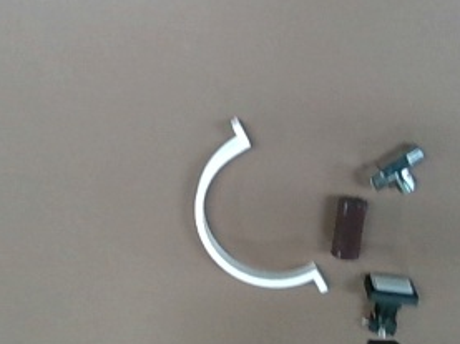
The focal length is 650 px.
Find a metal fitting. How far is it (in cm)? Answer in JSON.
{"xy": [397, 168], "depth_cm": 63.9}
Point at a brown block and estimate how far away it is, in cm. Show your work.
Location: (347, 225)
Edges: (346, 260), (352, 197)
Size in pixels = √((352 − 346)² + (260 − 197)²) = 63 px
True size ≈ 6.5 cm
Depth = focal length × true size ÷ size in pixels = 650 × 6.5 ÷ 63 = 67.1 cm
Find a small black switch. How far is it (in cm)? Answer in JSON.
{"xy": [389, 294], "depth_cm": 65.4}
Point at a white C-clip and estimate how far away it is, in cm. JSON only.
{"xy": [205, 225], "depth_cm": 66.0}
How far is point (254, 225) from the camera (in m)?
0.677
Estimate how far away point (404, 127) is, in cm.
65.1
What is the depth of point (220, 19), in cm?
63.8
